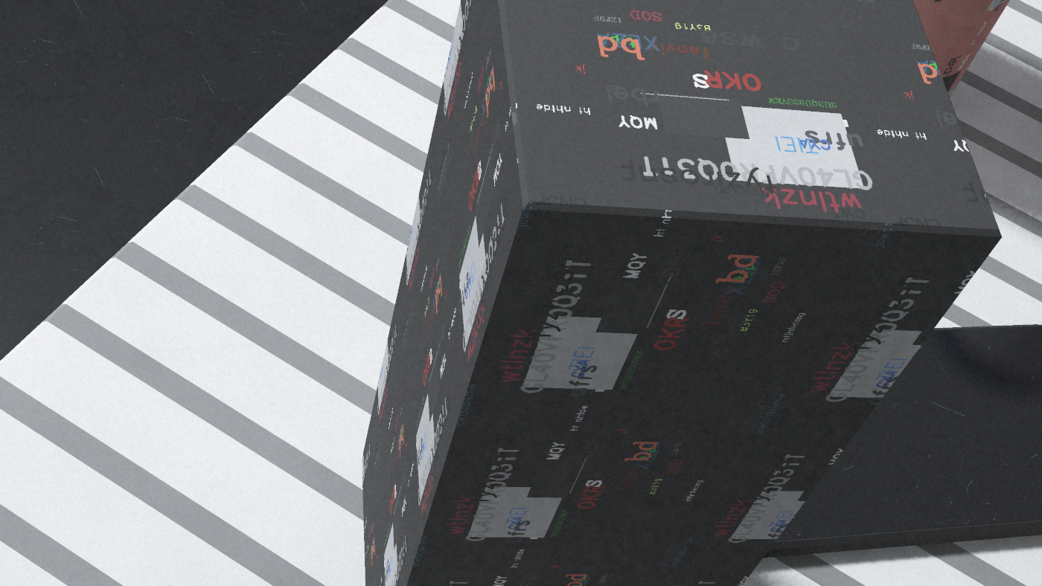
> Say the depth of the spot at pixel [1034, 518].
Approximately 41.7 centimeters
> Which has the larger depth value, the spot at pixel [960, 395] or the spot at pixel [167, 96]?
The spot at pixel [167, 96]
> How much more distant than the spot at pixel [651, 21] is the spot at pixel [373, 23]?
Approximately 27.3 centimeters
> How far away does the spot at pixel [913, 195] sit from the point where this was shot?
Approximately 21.5 centimeters
> depth from camera for the spot at pixel [330, 181]
Approximately 45.2 centimeters
